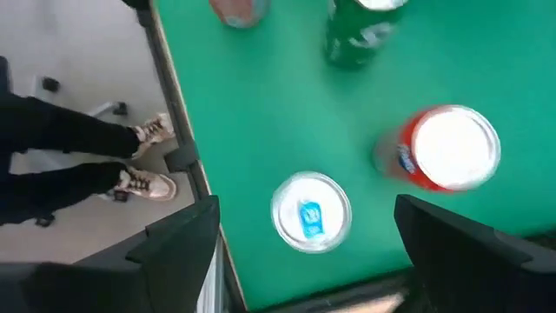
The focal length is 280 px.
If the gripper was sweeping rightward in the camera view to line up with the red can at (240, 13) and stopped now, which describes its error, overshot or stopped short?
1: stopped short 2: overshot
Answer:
2
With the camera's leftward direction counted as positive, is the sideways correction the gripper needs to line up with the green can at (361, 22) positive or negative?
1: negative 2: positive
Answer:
1
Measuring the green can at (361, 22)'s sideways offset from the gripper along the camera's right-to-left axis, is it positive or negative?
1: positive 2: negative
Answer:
2
